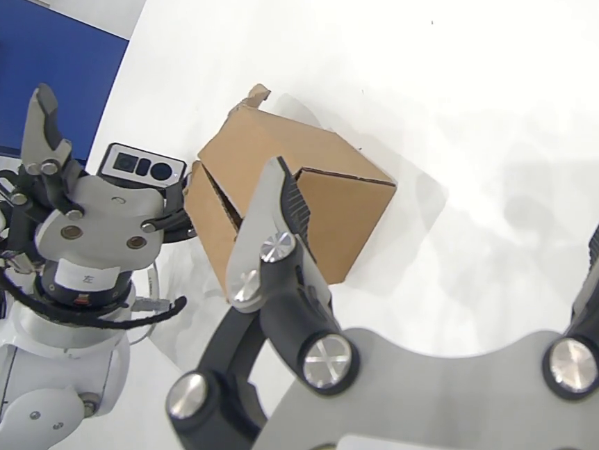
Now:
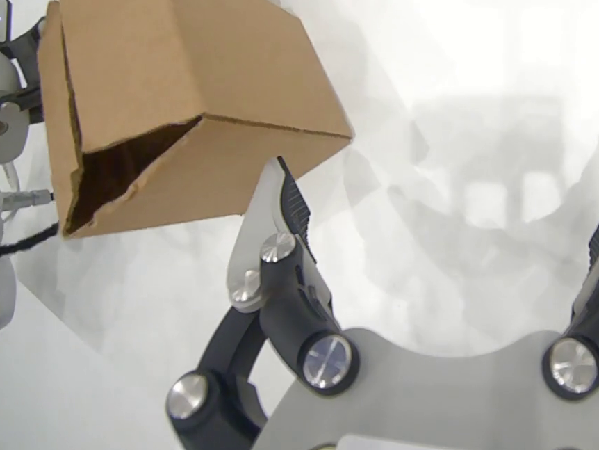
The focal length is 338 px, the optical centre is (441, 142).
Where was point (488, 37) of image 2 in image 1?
[525, 135]
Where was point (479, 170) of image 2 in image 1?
[528, 243]
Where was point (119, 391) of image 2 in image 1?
hidden
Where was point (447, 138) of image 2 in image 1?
[500, 217]
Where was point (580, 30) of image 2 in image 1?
[597, 124]
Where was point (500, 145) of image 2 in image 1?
[543, 221]
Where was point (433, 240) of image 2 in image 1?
[496, 304]
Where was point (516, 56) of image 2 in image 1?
[548, 148]
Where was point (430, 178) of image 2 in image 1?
[489, 250]
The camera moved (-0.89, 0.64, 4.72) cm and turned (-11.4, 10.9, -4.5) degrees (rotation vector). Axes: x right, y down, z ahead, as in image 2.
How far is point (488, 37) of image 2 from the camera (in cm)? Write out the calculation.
Same point in image 1: (525, 135)
Lens distortion: small
Corrected for the turn = (525, 135) rotated by (11.4, -10.9, 4.5) degrees = (463, 72)
Disparity in y = 72 - 37 = 35 px
Pixels from centre = 72 - 142 = -70 px
Depth = (focal length * move down - pixels from centre * move ahead) / disparity = (338 * 0.64 - (-70) * 4.72) / 35 = (216.32 - (-330.4)) / 35 = 546.72 / 35 = 15.6 cm
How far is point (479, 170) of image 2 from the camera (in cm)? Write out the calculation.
Same point in image 1: (528, 243)
Lens distortion: small
Corrected for the turn = (528, 243) rotated by (11.4, -10.9, 4.5) degrees = (455, 175)
Disparity in x = 455 - 479 = -24 px
Pixels from centre = 455 - 441 = 14 px
Depth = (focal length * move right - pixels from centre * move ahead) / disparity = (338 * (-0.89) - 14 * 4.72) / (-24) = (-300.82 - 66.08) / (-24) = -366.9 / (-24) = 15.3 cm
